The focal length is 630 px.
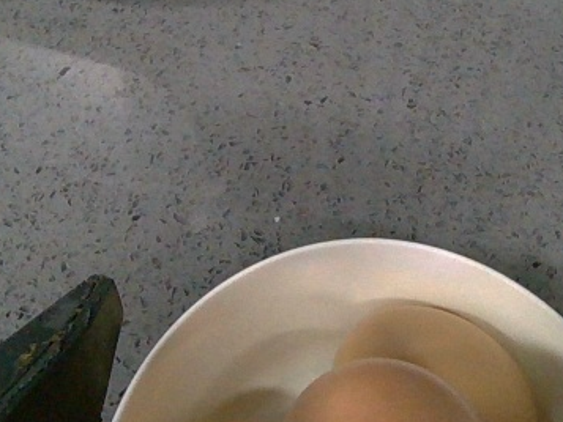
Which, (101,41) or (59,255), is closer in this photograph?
(59,255)

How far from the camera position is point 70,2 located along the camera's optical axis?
286 millimetres

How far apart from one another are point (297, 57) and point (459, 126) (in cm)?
7.4

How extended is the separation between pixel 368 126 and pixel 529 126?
0.205 feet

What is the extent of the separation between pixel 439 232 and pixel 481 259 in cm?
1.7

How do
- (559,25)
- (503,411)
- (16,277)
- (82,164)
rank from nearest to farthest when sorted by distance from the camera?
(503,411)
(16,277)
(82,164)
(559,25)

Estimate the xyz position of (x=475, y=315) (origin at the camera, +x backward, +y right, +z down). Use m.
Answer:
(-0.156, 0.048, 0.026)

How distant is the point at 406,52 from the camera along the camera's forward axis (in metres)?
0.26

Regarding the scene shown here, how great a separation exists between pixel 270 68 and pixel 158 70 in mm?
47

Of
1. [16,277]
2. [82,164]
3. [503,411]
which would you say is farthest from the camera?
[82,164]

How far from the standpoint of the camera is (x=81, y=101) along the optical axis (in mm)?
253

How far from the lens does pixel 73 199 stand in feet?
0.75

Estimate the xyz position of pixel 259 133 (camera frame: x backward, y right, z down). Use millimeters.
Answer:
(-242, -8, -30)

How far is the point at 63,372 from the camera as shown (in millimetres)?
85

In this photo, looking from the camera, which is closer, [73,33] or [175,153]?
[175,153]

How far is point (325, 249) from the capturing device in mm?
159

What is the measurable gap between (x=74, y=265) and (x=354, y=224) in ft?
0.31

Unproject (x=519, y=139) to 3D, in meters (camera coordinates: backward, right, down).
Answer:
(-0.235, 0.091, -0.027)

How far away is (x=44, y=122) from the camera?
0.25m

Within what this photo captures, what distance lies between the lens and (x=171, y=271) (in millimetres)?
212

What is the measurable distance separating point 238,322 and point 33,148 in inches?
5.04

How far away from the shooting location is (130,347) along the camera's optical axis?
0.653ft

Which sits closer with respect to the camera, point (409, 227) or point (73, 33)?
point (409, 227)
